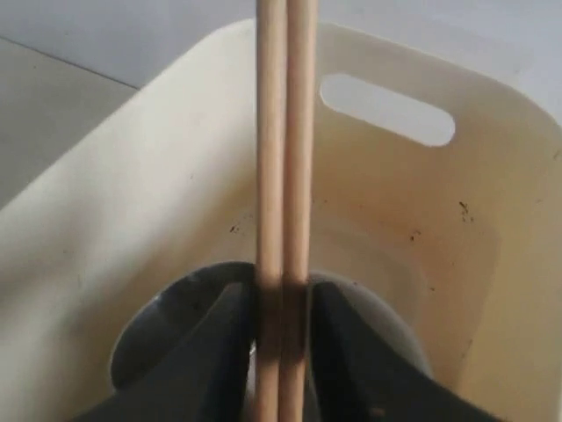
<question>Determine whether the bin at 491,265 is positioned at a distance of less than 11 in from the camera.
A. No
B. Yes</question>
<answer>B</answer>
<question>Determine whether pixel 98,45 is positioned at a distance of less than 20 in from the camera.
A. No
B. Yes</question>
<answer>B</answer>
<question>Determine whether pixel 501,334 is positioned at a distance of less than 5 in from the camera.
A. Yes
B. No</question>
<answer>B</answer>
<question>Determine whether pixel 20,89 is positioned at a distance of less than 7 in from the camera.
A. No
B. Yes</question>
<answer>A</answer>
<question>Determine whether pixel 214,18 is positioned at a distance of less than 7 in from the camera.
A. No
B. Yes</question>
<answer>A</answer>
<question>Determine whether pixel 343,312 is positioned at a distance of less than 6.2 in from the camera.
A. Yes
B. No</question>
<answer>A</answer>
